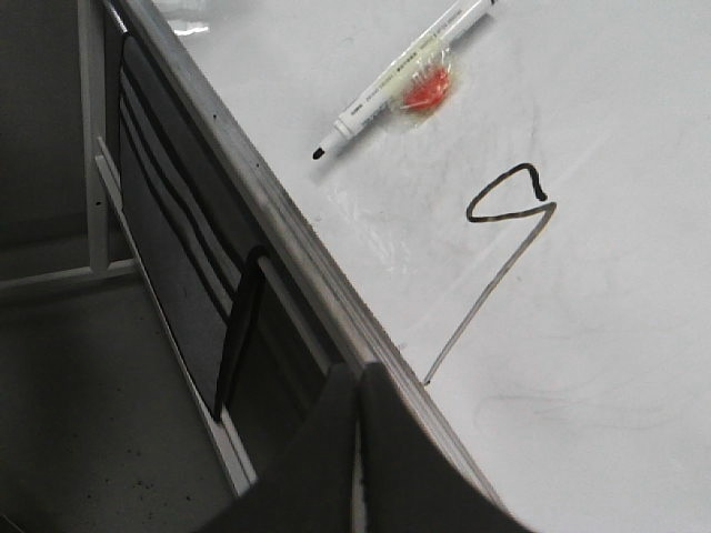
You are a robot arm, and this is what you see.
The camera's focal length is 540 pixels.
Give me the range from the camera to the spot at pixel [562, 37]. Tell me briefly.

The spot at pixel [562, 37] is at a depth of 292 mm.

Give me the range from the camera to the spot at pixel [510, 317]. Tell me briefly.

The spot at pixel [510, 317] is at a depth of 255 mm.

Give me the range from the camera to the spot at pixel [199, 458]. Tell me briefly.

The spot at pixel [199, 458] is at a depth of 1050 mm.

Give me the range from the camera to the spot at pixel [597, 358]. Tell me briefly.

The spot at pixel [597, 358] is at a depth of 234 mm.

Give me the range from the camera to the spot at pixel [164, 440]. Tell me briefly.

The spot at pixel [164, 440] is at a depth of 1059 mm.

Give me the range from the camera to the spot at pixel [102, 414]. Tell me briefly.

The spot at pixel [102, 414] is at a depth of 1067 mm.

